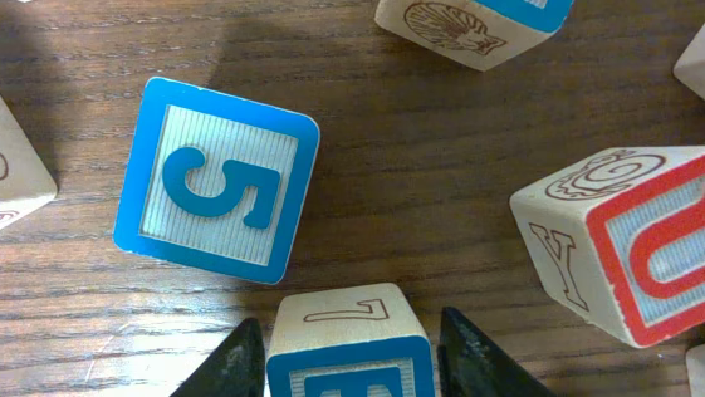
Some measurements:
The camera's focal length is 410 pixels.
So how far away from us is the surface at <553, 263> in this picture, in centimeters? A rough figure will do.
The depth is 9 cm.
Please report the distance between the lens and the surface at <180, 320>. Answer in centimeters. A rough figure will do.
10 cm.
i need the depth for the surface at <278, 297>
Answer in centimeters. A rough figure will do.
About 10 cm from the camera.
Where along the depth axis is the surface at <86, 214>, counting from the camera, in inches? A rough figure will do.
Roughly 4 in from the viewpoint.
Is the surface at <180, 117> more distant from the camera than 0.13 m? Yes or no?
no
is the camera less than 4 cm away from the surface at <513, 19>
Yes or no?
no
